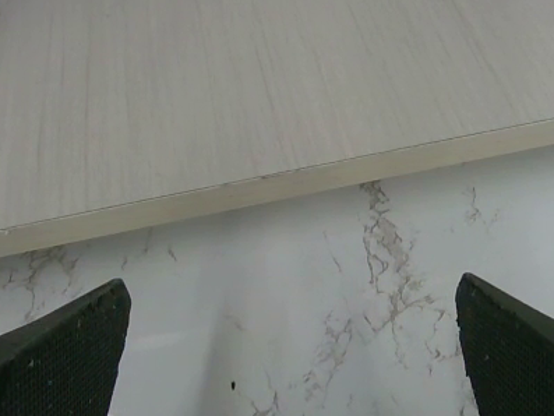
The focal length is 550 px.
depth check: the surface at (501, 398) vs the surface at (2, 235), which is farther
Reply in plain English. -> I'd go with the surface at (2, 235).
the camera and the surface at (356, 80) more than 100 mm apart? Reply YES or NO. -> YES
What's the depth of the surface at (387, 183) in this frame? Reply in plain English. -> About 259 mm.
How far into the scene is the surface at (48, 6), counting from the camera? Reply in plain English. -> Roughly 248 mm.
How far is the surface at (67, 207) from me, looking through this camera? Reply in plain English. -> Its depth is about 187 mm.
